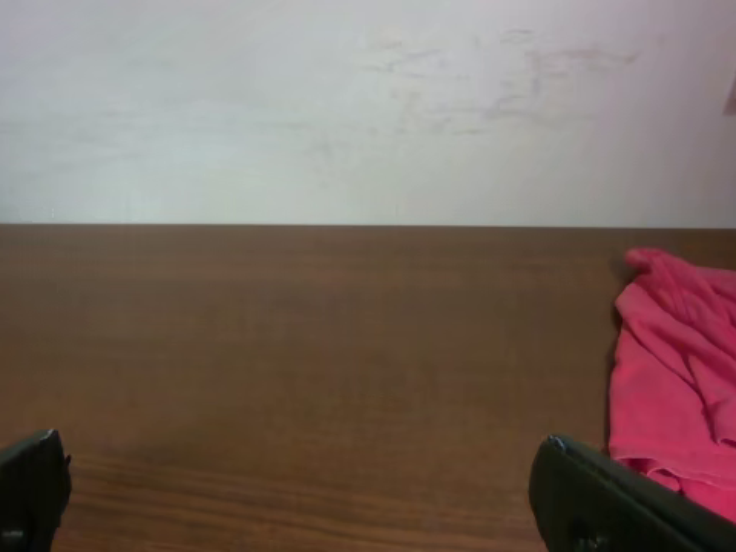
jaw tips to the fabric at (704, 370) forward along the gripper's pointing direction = 22cm
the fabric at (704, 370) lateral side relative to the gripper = right
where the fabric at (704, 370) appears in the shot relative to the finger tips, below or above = above
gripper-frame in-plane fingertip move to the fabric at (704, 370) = 28cm to the right / 13cm down
